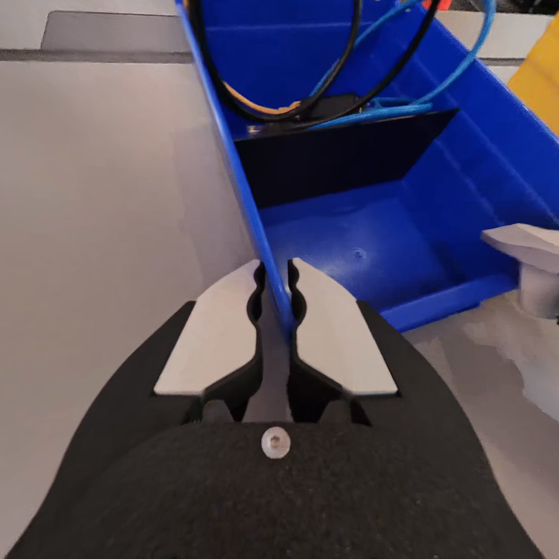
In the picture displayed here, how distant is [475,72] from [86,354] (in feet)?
1.19

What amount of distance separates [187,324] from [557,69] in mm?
479

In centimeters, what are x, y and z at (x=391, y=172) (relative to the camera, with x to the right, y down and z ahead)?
(11.5, -11.1, 24.3)

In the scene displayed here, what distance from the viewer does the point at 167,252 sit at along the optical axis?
20.5 cm

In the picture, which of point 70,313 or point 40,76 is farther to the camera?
point 40,76

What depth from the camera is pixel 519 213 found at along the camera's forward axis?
0.18 m

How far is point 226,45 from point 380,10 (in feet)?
0.51

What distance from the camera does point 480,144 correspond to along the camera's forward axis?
0.19m

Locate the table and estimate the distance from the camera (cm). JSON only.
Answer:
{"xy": [106, 211], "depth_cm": 21.4}

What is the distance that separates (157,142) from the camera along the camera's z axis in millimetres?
252

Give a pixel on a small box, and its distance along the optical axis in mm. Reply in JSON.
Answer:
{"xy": [335, 104], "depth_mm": 235}

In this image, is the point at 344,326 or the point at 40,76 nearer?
the point at 344,326

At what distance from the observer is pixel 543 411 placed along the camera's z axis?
188 mm

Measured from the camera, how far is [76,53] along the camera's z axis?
0.29 m

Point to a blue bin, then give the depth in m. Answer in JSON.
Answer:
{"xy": [423, 242], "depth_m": 0.236}

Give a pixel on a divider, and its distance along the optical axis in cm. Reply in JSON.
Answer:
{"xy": [326, 160], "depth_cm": 19.8}

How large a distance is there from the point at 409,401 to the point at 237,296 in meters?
0.07

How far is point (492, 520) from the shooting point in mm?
42

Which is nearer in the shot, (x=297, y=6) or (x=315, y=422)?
(x=315, y=422)

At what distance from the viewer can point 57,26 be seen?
30.8cm

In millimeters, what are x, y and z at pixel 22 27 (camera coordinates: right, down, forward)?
(-328, -322, 299)
